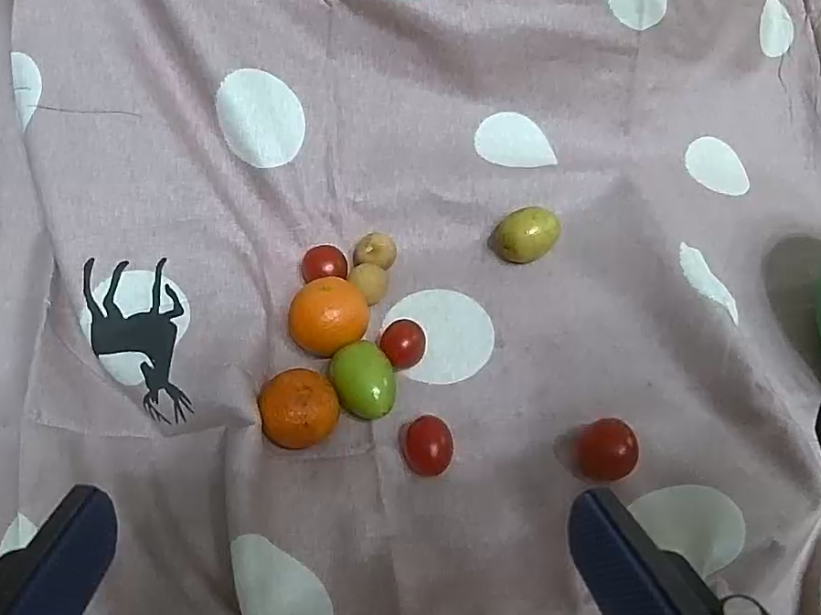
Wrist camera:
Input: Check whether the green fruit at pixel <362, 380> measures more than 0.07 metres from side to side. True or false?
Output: false
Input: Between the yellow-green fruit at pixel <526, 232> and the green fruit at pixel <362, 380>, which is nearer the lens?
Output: That would be the green fruit.
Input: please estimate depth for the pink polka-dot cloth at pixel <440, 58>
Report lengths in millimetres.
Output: The depth is 375 millimetres.
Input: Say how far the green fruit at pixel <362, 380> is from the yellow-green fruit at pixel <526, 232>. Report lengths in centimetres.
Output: Best guess: 14.9 centimetres.
